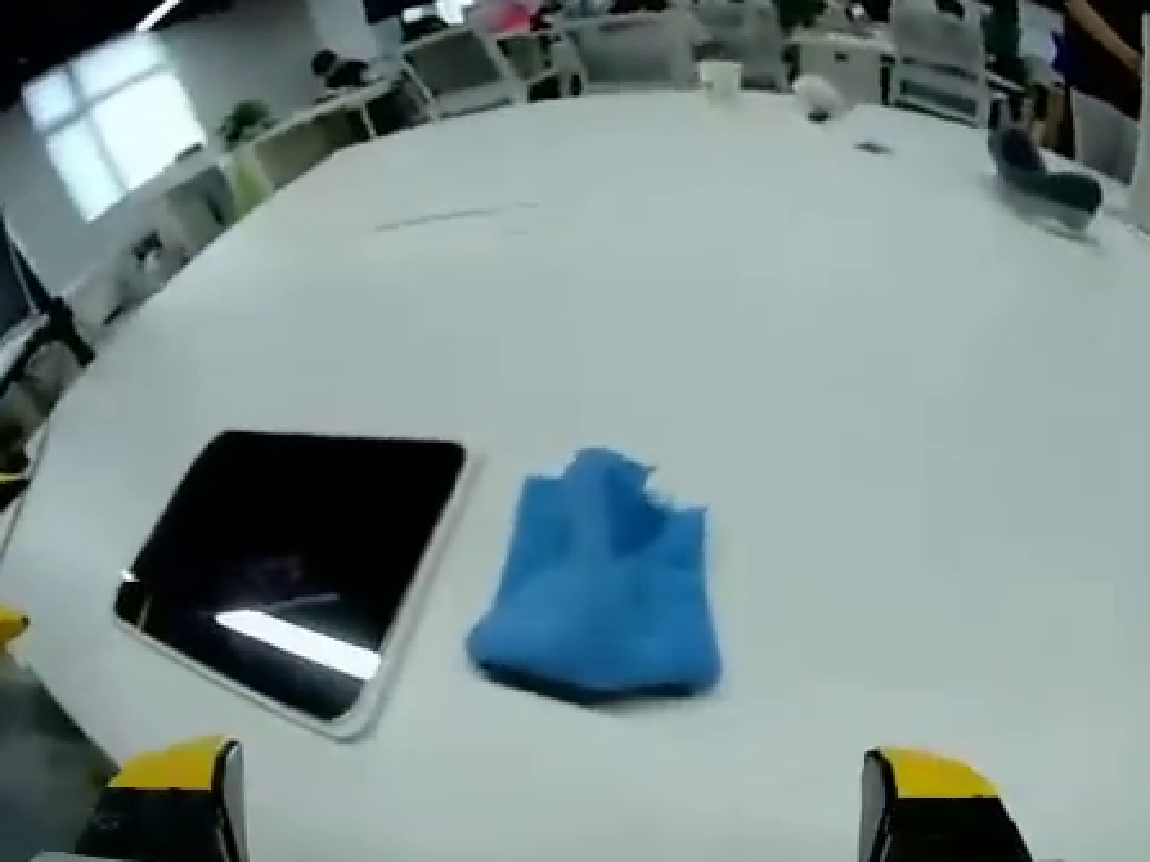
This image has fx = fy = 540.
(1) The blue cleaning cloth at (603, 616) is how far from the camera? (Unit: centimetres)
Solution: 18.5 cm.
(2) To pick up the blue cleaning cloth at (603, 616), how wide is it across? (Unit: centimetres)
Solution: 8.2 cm.
